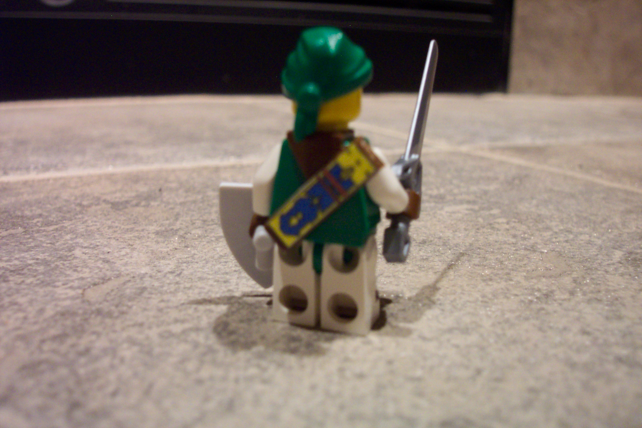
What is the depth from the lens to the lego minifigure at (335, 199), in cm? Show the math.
Edges: (359, 46), (287, 322)
Real span across the line of sight ≈ 4.4 cm
Span in pixels = √((359 - 287)² + (322 - 46)²) = 285 px
Focal length ≈ 620 px
Depth = focal length × real span / span in pixels = 620 × 4.4 / 285 = 9.6 cm
